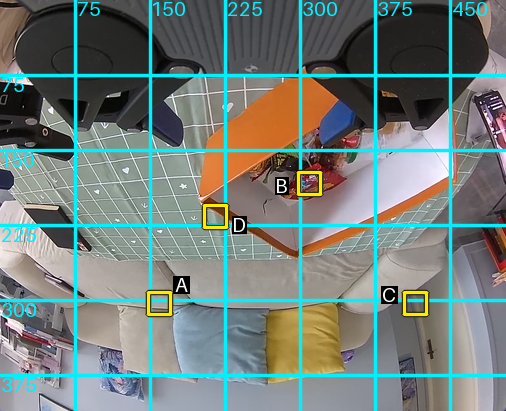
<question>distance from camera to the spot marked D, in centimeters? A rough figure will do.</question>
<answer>49 centimeters.</answer>
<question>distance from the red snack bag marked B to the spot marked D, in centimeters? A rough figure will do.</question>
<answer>Just about 22 centimeters.</answer>
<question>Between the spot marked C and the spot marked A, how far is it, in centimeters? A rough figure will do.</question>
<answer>Just about 280 centimeters.</answer>
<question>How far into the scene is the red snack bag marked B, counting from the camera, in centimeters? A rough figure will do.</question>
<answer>34 centimeters or so.</answer>
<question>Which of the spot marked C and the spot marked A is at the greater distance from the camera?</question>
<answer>The spot marked C, by depth.</answer>
